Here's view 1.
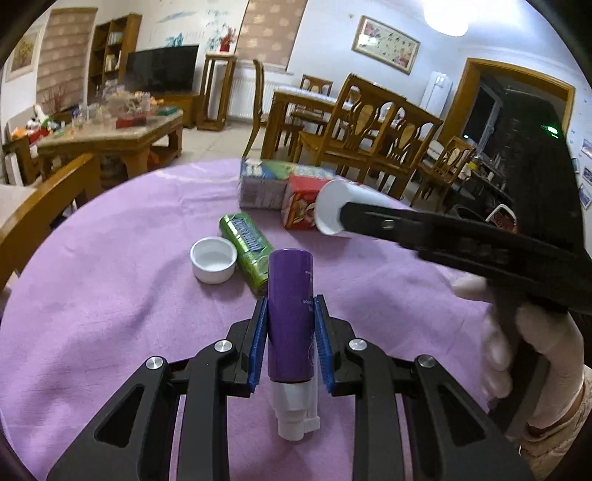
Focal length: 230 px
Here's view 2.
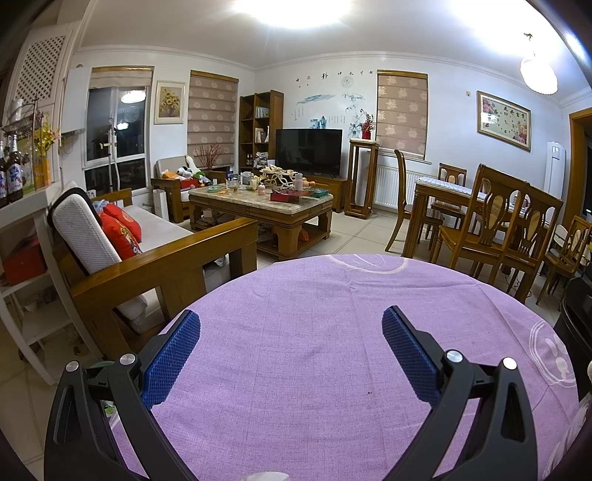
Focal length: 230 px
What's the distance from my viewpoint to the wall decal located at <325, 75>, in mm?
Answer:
3060 millimetres.
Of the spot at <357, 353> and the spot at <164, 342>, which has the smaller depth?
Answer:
The spot at <164, 342>.
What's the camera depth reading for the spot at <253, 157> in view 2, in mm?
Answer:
4061 millimetres.
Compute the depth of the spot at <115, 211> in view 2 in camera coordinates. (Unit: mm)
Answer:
1205 millimetres.
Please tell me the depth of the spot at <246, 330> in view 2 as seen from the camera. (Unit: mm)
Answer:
251 millimetres.
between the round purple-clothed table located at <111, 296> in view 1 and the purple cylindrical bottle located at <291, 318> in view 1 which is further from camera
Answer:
The round purple-clothed table.
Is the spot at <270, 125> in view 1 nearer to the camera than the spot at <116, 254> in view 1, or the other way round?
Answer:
The spot at <116, 254> in view 1.
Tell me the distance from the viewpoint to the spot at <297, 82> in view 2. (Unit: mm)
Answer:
3357 millimetres.
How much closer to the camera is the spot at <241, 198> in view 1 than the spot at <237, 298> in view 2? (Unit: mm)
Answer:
68 millimetres.
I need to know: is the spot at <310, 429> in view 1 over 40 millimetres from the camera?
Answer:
Yes.
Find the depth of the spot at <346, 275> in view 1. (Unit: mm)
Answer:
197 millimetres.
